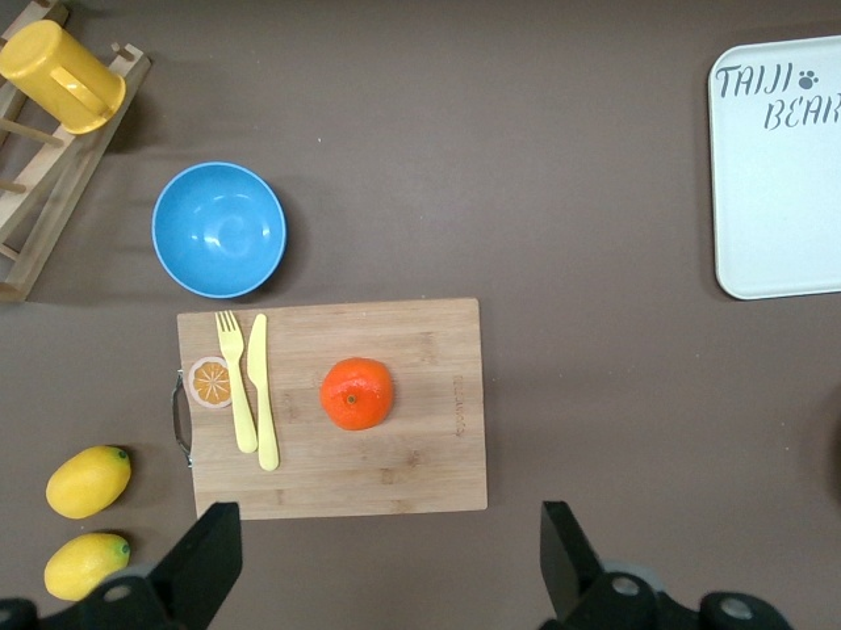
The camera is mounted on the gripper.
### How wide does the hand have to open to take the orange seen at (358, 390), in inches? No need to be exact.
It measures about 3 in.

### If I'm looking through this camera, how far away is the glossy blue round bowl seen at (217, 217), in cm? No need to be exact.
Roughly 54 cm.

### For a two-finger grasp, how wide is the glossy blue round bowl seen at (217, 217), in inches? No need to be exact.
About 5 in, judging by the image.

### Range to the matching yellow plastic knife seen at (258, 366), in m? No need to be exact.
The camera is 0.56 m from the matching yellow plastic knife seen at (258, 366).

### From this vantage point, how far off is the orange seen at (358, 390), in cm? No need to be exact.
50 cm, roughly.

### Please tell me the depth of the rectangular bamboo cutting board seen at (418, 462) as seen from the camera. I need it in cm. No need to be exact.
Approximately 57 cm.

